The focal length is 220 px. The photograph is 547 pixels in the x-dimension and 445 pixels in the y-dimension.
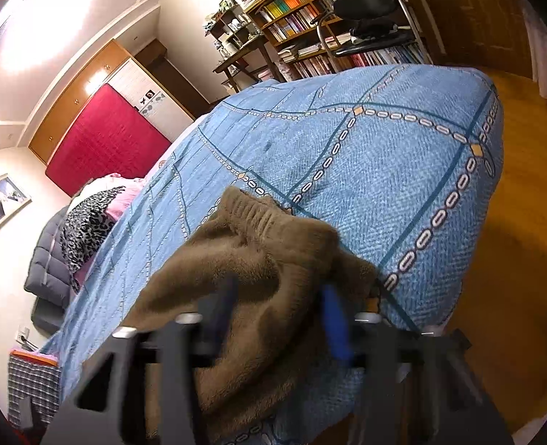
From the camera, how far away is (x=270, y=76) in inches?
94.04

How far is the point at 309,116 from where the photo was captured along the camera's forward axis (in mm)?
263

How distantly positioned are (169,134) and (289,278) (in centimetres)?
386.6

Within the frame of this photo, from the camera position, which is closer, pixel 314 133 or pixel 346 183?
pixel 346 183

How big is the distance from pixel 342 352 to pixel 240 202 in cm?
13.5

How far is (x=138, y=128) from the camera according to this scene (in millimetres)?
2793

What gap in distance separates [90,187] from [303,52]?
2.542m

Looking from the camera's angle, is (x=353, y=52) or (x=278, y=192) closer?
(x=278, y=192)

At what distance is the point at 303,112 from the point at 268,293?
0.272 metres

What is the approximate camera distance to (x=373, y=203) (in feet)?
0.460

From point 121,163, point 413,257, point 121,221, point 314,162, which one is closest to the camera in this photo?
point 413,257

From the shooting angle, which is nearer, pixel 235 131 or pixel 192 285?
pixel 192 285

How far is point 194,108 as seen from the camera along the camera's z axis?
16.675 ft

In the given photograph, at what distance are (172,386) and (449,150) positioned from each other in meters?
0.186

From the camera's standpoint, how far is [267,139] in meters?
0.335

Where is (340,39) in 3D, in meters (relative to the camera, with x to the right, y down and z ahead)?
(0.549, -1.514, 1.320)

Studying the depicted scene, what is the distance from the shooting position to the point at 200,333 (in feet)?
0.233

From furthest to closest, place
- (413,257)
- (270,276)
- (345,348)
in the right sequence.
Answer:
1. (270,276)
2. (413,257)
3. (345,348)

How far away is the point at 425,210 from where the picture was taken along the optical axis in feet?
0.364

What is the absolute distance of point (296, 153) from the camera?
9.21 inches

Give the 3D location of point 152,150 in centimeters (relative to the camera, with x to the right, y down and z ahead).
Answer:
(-191.1, -113.7, 302.3)

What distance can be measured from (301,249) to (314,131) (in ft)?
0.551

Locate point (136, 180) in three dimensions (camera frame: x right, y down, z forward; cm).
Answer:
(-156.1, -47.4, 217.1)
